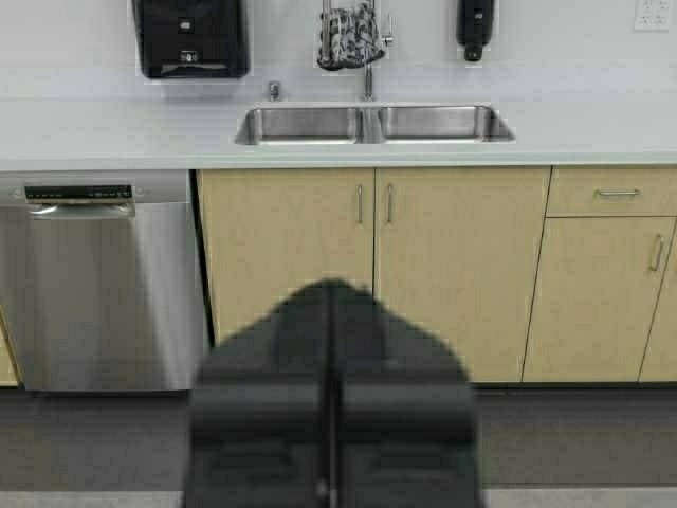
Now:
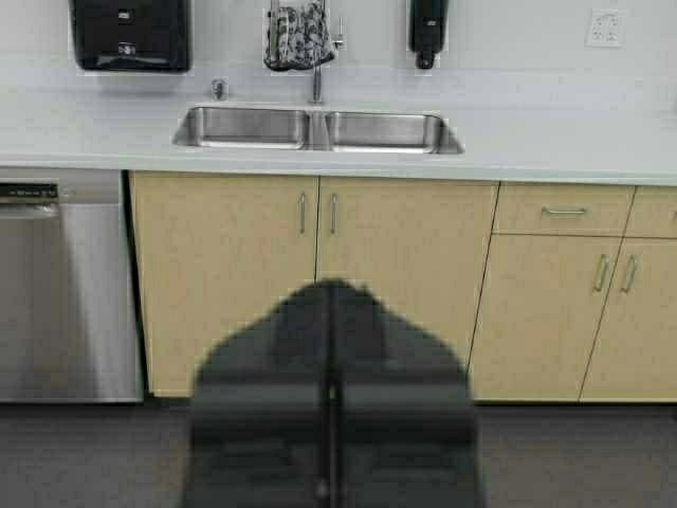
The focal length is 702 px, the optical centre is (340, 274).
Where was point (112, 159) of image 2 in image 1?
[179, 160]
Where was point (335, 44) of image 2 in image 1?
[385, 42]
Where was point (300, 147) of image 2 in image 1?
[355, 142]
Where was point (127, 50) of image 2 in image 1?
[189, 58]
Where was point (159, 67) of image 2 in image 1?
[218, 72]
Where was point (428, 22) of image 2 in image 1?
[477, 15]
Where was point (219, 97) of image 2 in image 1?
[276, 98]
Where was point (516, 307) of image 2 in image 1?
[572, 290]
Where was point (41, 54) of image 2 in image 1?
[110, 66]
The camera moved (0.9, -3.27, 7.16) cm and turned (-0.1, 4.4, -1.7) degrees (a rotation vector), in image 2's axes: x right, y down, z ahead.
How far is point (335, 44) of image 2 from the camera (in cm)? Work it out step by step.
In image 1: (385, 42)
Lens distortion: small
With the camera's turn undone = (385, 42) rotated by (0.1, -4.4, 1.7) degrees = (338, 42)
Disparity in x = 338 - 335 = 3 px, too small to triangulate
Depth ≈ 193.4 cm
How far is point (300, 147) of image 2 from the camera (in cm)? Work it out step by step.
In image 1: (355, 142)
Lens distortion: small
With the camera's turn undone = (355, 142) rotated by (0.1, -4.4, 1.7) degrees = (305, 140)
Disparity in y = 140 - 147 = -7 px, too small to triangulate
Depth ≈ 199.3 cm
